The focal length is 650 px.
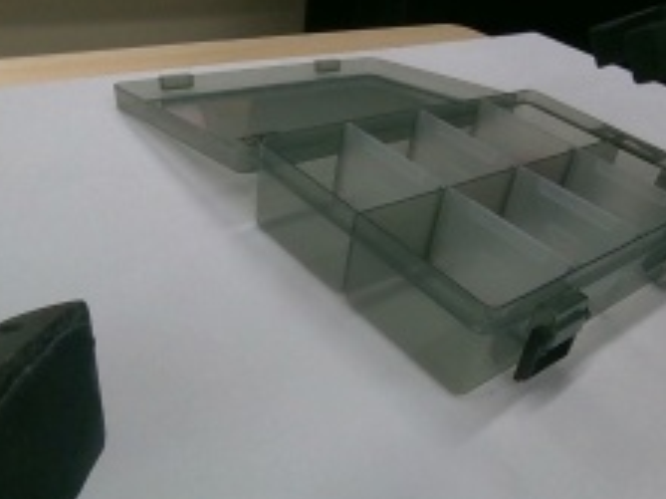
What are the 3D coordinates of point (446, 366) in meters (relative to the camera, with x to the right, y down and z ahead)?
(0.039, 0.040, 0.220)

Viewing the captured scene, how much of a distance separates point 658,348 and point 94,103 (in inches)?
12.35

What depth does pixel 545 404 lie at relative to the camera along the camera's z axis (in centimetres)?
22.3

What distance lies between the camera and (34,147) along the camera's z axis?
12.53 inches

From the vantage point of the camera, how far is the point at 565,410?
22.2 cm

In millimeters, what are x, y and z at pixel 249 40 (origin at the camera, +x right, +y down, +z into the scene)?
(-74, -184, 584)

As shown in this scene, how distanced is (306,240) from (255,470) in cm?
10.6

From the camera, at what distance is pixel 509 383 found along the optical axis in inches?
9.02

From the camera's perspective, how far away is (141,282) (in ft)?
0.81

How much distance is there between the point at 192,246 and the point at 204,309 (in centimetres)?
4.0

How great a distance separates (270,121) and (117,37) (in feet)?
4.48

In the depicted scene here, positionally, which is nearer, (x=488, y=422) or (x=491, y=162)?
(x=488, y=422)

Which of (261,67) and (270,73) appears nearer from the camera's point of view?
(270,73)

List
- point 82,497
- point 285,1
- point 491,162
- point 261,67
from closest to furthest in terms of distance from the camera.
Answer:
point 82,497
point 491,162
point 261,67
point 285,1

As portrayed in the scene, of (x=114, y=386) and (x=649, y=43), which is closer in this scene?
(x=114, y=386)

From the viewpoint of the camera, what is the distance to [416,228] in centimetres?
26.0

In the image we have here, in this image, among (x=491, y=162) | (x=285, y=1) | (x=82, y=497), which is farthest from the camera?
(x=285, y=1)

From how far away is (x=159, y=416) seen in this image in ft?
0.64

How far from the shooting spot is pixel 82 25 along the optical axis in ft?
4.96

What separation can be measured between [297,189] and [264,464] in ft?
0.35

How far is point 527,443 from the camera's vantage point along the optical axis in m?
0.21

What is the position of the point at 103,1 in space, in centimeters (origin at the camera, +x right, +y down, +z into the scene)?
(-52.4, -56.5, 151.6)
